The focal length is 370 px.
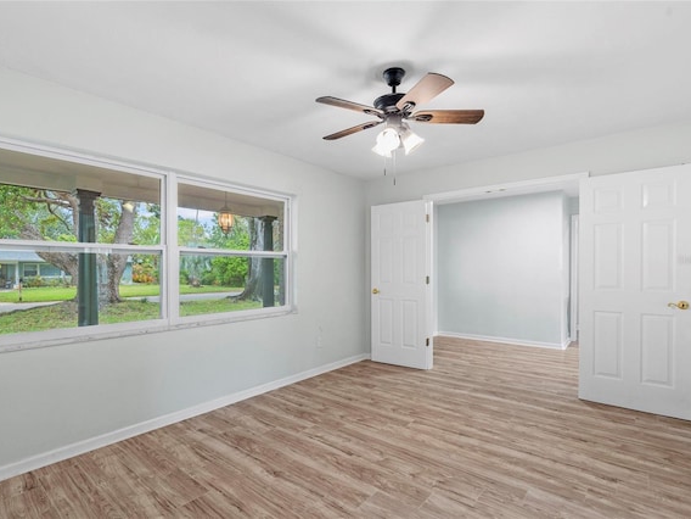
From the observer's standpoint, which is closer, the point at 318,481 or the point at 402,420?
the point at 318,481

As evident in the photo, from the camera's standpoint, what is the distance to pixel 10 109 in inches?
87.4

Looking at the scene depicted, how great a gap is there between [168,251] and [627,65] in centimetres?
347

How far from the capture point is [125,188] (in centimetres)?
288

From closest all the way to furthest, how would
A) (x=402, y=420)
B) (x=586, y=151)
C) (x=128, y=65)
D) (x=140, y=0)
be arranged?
(x=140, y=0), (x=128, y=65), (x=402, y=420), (x=586, y=151)

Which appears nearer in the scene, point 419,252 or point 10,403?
point 10,403

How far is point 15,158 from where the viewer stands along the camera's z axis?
2.36m

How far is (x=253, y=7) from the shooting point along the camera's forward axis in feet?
5.67

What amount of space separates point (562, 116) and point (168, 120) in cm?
323

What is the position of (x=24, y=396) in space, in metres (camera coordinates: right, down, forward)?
(-2.03, 0.87, 2.25)

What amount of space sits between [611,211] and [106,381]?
4.45m

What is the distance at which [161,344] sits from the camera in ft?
9.63

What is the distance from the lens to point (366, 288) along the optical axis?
17.0ft

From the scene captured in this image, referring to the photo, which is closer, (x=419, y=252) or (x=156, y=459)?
(x=156, y=459)

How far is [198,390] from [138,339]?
28.9 inches

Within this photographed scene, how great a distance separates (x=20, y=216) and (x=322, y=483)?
2594 millimetres

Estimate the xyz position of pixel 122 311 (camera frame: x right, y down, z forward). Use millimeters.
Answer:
(-1754, 405, 2816)

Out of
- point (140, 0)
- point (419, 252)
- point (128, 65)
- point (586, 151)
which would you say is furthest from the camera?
point (419, 252)

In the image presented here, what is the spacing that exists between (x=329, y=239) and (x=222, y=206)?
144 centimetres

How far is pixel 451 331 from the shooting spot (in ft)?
21.7

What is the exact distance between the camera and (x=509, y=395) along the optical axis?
368 cm

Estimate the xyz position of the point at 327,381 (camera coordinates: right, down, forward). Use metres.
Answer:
(-0.20, 1.36, 4.07)

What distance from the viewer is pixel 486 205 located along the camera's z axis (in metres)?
6.24
